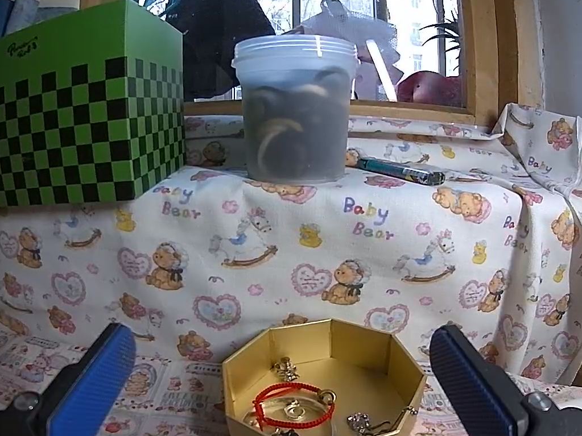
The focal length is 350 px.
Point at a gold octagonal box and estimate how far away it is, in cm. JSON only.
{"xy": [372, 377], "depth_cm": 24.0}
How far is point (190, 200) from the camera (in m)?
0.230
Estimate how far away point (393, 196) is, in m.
0.228
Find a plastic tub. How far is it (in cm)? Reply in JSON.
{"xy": [297, 79], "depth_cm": 22.1}
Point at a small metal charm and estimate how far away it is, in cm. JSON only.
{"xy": [284, 369], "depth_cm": 24.5}
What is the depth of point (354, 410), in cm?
20.9
